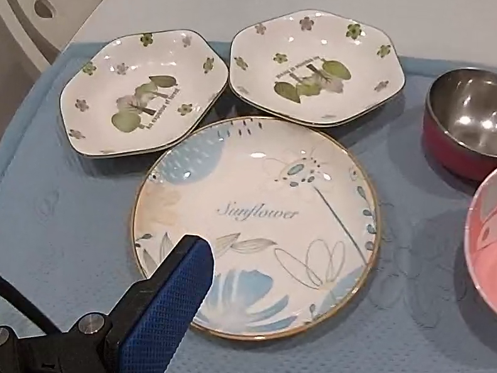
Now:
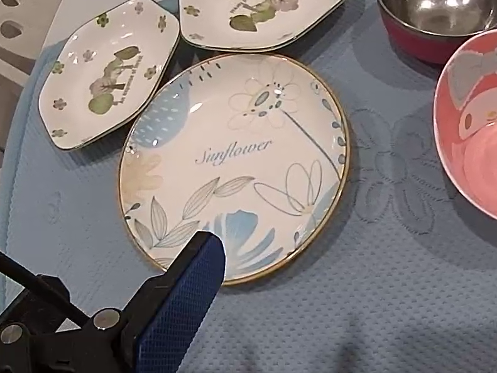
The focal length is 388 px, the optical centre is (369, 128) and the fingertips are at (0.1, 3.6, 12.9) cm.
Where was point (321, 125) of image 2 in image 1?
[352, 210]
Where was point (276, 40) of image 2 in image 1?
[319, 117]
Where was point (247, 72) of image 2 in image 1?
[287, 141]
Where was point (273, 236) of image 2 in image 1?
[286, 302]
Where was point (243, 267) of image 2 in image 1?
[251, 325]
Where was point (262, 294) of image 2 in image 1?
[263, 355]
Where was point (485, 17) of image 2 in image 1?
out of view
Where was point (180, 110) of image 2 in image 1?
[211, 156]
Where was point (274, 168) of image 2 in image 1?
[297, 239]
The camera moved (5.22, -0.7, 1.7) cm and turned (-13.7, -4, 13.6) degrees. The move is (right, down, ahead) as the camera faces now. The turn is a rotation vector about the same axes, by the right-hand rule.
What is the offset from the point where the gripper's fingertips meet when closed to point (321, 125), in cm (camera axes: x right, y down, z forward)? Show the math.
Match in image 1: (352, 210)
Lens distortion: small
With the camera's turn undone = (352, 210) rotated by (13.7, 4, -13.6) degrees = (388, 115)
Shift in x = 388 - 321 = 67 px
Pixels from centre = 388 - 369 = 19 px
Depth = (focal length * move right - pixels from centre * move ahead) / shift = (388 * 5.22 - 19 * 1.7) / 67 = (2025.36 - 32.3) / 67 = 1993.06 / 67 = 29.7 cm
Right of the camera = (x - centre x) * depth / focal length = (321 - 369) * 29.7 / 388 = -3.7 cm
Down from the camera = (y - centre y) * depth / focal length = (125 - 128) * 29.7 / 388 = -0.2 cm
Offset = (right, down, depth) - fingertips = (-3.7, -0.2, 29.7) - (0.1, 3.6, 12.9) = (-3.8, -3.8, 16.8) cm
Between the fingers? no
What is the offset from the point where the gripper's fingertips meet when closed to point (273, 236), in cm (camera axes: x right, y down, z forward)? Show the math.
Match in image 1: (286, 302)
Lens distortion: large, but it has little effect on this depth
With the camera's turn undone = (286, 302) rotated by (13.7, 4, -13.6) degrees = (348, 209)
Shift in x = 348 - 273 = 75 px
Pixels from centre = 348 - 369 = -21 px
Depth = (focal length * move right - pixels from centre * move ahead) / shift = (388 * 5.22 - (-21) * 1.7) / 75 = (2025.36 - (-35.7)) / 75 = 2061.06 / 75 = 27.5 cm
Right of the camera ~ -7.2 cm
Down from the camera ~ 8.0 cm
Offset = (right, down, depth) - fingertips = (-7.2, 8.0, 27.5) - (0.1, 3.6, 12.9) = (-7.3, 4.4, 14.6) cm
Between the fingers? no
